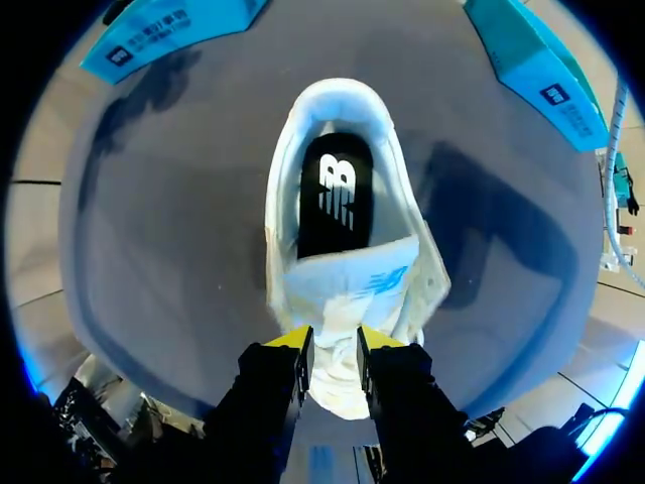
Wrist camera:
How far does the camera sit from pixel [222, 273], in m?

0.201m

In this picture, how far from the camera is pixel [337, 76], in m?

0.184m

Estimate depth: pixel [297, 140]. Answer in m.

0.109m

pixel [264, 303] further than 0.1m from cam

yes

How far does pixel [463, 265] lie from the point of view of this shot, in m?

0.217m

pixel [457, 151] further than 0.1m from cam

yes

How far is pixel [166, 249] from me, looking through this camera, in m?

0.193m

